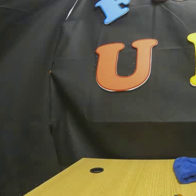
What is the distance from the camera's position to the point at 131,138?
2.028ft

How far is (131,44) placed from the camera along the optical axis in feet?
2.330

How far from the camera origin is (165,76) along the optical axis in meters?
0.597

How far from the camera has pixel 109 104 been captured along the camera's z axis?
68.3 cm

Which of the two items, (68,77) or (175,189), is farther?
(68,77)

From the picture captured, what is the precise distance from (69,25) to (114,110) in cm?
66.1

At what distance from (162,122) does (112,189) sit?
335 millimetres

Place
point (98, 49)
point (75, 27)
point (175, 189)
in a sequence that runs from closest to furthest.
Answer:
point (175, 189)
point (98, 49)
point (75, 27)

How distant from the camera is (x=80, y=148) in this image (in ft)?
2.432

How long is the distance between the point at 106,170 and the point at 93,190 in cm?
14.7

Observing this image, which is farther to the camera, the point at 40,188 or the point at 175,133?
the point at 175,133

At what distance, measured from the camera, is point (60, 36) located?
878mm

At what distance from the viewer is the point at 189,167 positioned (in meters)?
0.360

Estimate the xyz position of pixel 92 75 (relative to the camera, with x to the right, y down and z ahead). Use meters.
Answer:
(-0.031, -0.117, 0.756)

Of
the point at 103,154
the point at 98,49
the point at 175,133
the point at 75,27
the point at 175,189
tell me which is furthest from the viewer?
the point at 75,27

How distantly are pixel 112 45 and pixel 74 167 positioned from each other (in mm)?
622

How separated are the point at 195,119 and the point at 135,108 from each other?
23.7 centimetres

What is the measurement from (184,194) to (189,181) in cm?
6.6

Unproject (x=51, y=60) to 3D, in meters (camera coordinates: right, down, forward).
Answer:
(-0.266, -0.229, 0.841)

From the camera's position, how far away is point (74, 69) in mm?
793

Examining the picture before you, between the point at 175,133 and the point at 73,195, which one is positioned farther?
the point at 175,133

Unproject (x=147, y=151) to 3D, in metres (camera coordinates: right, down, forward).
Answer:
(0.187, 0.241, 0.585)

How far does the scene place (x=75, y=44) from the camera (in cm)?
83.2
